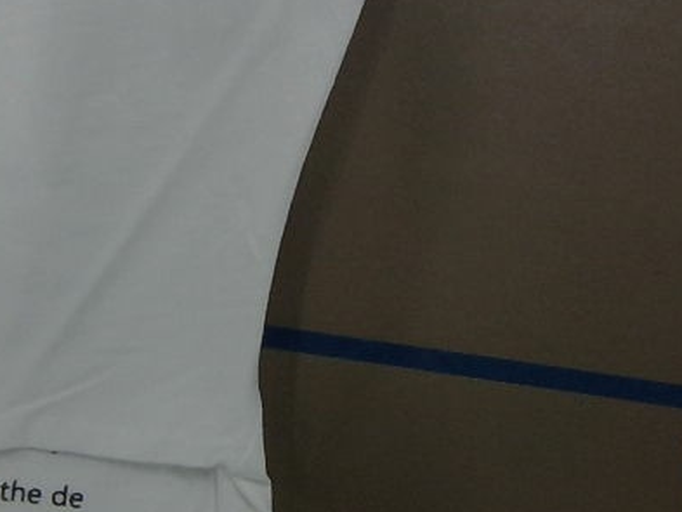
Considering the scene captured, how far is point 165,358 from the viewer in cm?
34.7

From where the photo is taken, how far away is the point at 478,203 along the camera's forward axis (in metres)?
0.349

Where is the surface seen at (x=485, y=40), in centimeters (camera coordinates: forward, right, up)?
(35.2, 6.3, 9.5)

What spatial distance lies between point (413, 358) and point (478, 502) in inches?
2.67

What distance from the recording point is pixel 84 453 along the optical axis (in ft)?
1.136

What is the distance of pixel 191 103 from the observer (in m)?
0.355

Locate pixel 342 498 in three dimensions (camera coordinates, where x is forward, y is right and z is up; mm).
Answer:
(346, 1, -105)

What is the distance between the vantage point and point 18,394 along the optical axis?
0.347 m

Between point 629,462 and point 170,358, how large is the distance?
7.98 inches

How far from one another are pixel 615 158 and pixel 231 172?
0.550 ft

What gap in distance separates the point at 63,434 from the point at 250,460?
0.081 meters

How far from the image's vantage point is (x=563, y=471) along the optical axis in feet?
1.125

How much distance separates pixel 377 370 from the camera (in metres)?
0.348

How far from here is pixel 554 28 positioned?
1.150ft

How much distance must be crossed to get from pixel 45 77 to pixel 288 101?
10.7cm

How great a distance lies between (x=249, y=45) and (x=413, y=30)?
7.3cm

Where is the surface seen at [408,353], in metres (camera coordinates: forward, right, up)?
(0.347, 0.029, -0.042)

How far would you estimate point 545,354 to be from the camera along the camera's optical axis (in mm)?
345
